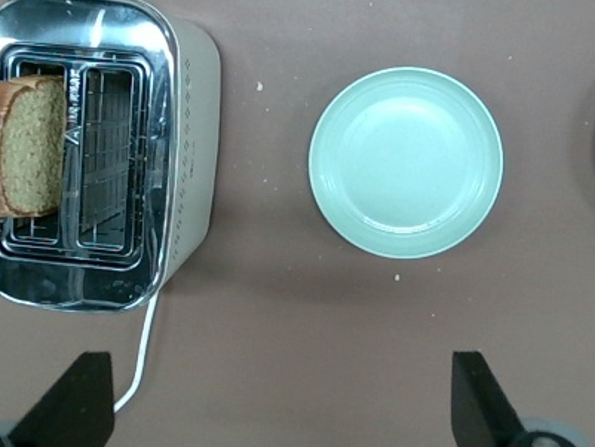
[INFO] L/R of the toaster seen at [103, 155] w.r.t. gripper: Left
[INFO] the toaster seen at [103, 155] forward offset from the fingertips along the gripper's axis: 30.0 centimetres
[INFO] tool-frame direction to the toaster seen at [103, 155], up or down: Up
